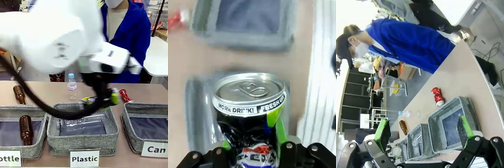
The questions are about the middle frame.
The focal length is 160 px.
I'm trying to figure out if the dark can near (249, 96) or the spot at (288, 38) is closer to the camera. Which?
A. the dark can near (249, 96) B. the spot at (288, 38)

A

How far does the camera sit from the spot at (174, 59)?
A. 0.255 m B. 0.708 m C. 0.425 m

C

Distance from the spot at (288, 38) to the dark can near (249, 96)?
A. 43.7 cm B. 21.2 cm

B

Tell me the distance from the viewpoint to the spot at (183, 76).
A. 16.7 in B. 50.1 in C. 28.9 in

A

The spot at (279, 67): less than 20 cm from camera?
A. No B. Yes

A

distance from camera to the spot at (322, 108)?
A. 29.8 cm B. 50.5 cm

B

